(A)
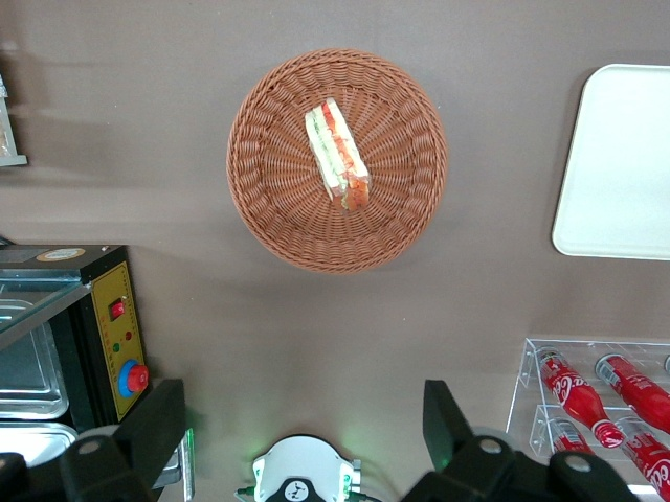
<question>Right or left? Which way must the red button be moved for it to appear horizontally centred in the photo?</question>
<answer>right</answer>
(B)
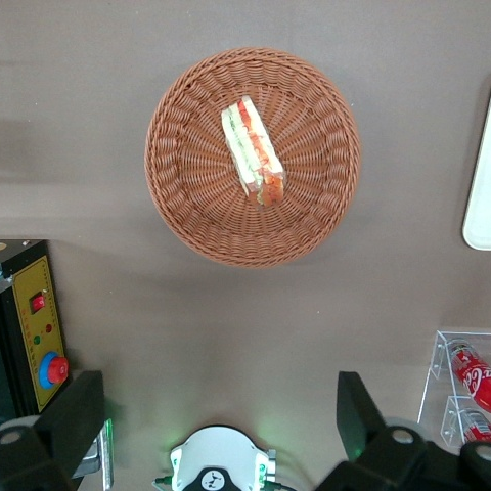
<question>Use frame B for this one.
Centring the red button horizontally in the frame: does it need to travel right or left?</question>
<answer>right</answer>
